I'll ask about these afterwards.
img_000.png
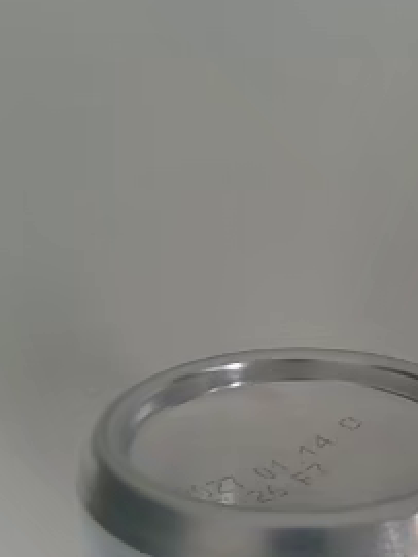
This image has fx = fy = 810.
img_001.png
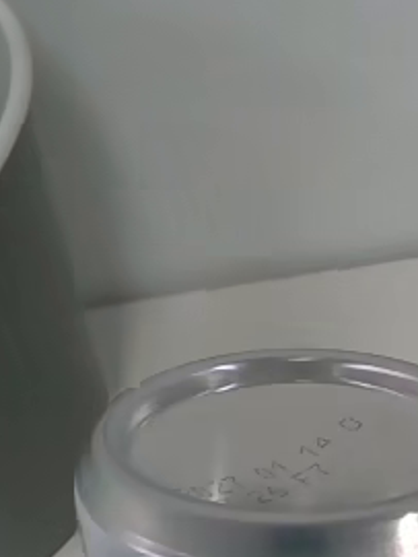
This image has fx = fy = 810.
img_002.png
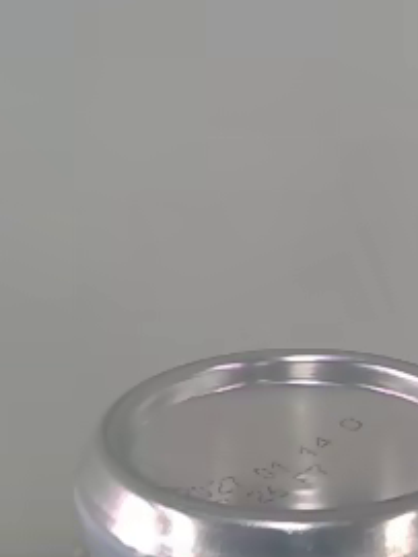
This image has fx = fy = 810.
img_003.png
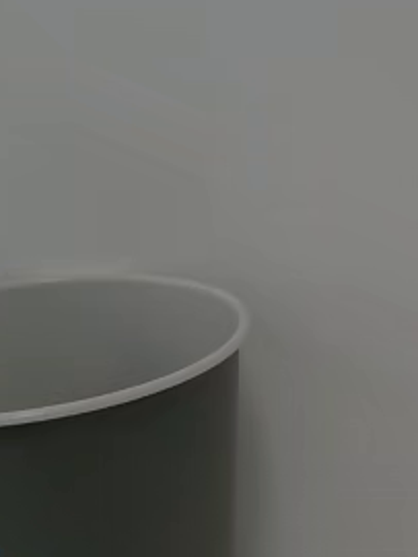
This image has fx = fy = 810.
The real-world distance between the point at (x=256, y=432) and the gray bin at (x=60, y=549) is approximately 20.5 cm.
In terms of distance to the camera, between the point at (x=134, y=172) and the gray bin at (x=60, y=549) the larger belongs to the point at (x=134, y=172).
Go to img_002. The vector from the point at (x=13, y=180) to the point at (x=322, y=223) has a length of 11.5 cm.
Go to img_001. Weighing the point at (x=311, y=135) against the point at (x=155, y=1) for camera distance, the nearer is the point at (x=155, y=1).
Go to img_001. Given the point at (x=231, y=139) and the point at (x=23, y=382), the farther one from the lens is the point at (x=231, y=139).
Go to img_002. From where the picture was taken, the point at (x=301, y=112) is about 28.0 cm away.
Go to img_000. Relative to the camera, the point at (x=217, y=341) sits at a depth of 15.7 cm.
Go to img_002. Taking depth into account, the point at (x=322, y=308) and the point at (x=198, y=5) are 11.8 cm apart.
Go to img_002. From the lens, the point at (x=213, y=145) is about 29.1 cm away.
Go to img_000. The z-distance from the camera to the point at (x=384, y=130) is 14.6 cm.
